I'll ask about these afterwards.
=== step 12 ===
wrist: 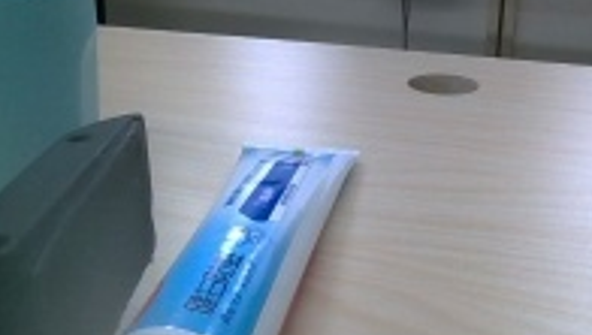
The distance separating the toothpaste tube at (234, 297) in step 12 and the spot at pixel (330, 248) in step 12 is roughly 89 millimetres.
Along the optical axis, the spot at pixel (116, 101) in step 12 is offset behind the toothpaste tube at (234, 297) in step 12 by 254 millimetres.
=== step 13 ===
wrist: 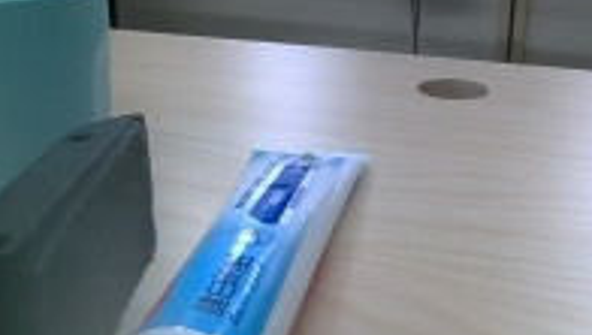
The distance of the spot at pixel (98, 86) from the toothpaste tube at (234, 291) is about 118 millimetres.
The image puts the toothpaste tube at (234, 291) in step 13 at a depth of 178 millimetres.
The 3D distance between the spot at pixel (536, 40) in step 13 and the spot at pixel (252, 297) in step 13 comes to 1397 millimetres.
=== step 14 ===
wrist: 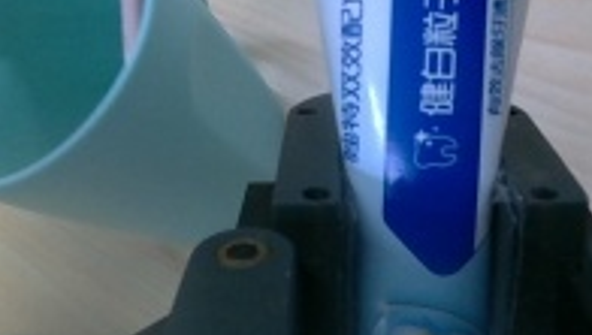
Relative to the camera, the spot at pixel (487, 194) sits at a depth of 81 millimetres.
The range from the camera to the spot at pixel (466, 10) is 71 millimetres.
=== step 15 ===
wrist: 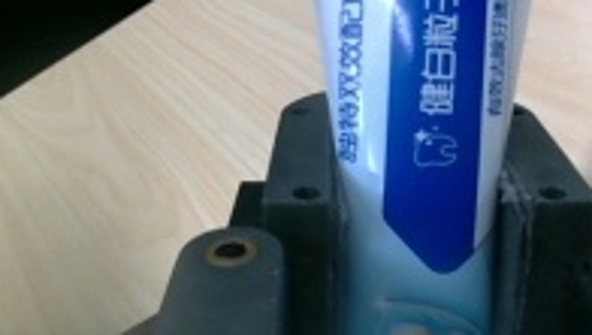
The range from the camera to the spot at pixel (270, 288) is 67 millimetres.
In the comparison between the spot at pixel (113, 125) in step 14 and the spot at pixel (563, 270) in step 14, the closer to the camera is the spot at pixel (563, 270) in step 14.
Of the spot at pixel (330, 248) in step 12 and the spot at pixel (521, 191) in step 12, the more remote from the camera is the spot at pixel (521, 191) in step 12.
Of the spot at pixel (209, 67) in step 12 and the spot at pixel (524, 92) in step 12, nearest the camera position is the spot at pixel (524, 92) in step 12.
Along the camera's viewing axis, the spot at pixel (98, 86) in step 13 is 257 millimetres out.
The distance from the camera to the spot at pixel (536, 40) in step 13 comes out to 1422 millimetres.
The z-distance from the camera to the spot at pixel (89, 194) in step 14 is 181 millimetres.
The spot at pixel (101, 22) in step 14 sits 236 millimetres from the camera.
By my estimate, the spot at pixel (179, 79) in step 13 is 486 millimetres from the camera.
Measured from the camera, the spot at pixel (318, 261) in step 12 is 252 millimetres away.
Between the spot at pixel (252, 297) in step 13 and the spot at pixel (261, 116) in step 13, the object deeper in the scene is the spot at pixel (261, 116) in step 13.
